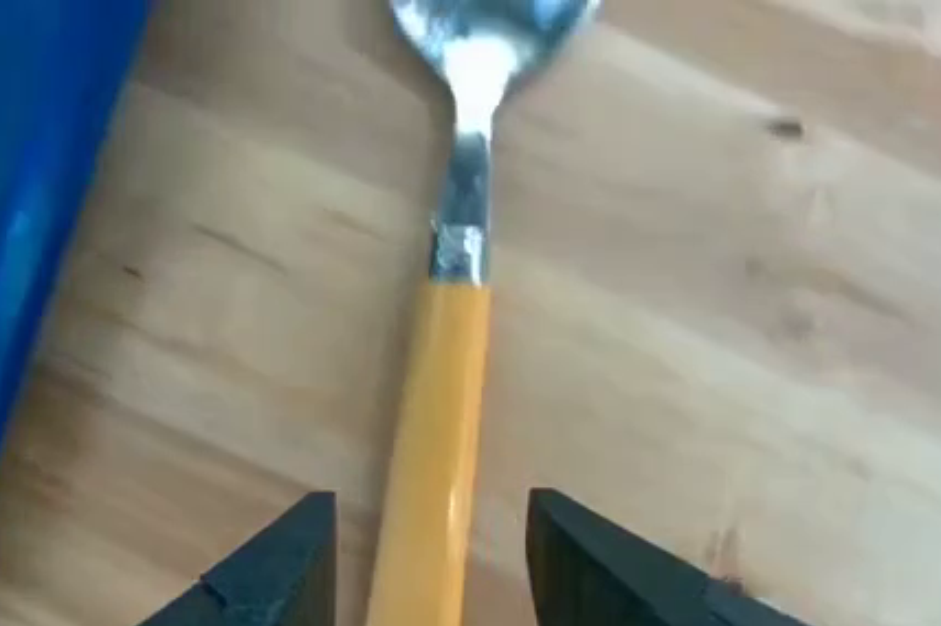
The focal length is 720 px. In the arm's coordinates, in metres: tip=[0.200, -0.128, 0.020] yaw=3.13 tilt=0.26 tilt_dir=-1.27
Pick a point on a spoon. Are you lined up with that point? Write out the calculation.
Spoon: pixel (429, 484)
Where the gripper would land: (440, 478)
Offset right in the image ≈ -0.002 m
Offset up in the image ≈ -0.002 m
Image right, in the arm's axes = (cos(yaw), sin(yaw)) = (cos(3.13), sin(3.13)) = (-1.000, 0.012)
Image up, in the arm's axes = (-sin(yaw), cos(yaw)) = (-0.012, -1.000)
Move = offset right * image right + offset up * image up = -0.002 * (-1.000, 0.012) + (-0.002) * (-0.012, -1.000) = (0.002, 0.002) m
New position = tip + move = (0.200, -0.128) + (0.002, 0.002) = (0.202, -0.126) m
Length of the move = sqrt(0.002^2 + 0.002^2) = 0.003 m
Lined up (within 0.02 m)? 0.003 < 0.02, so yes
